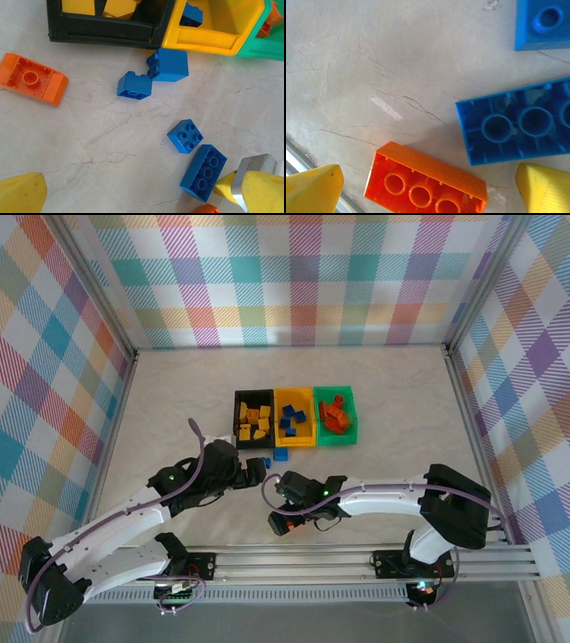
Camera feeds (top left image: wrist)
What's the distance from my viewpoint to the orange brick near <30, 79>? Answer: ~0.185 m
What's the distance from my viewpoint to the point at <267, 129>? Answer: ~0.325 m
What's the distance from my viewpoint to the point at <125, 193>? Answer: ~0.221 m
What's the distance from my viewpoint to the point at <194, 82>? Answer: ~0.280 m
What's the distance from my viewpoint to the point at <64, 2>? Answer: ~0.189 m
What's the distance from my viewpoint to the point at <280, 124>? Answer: ~0.339 m
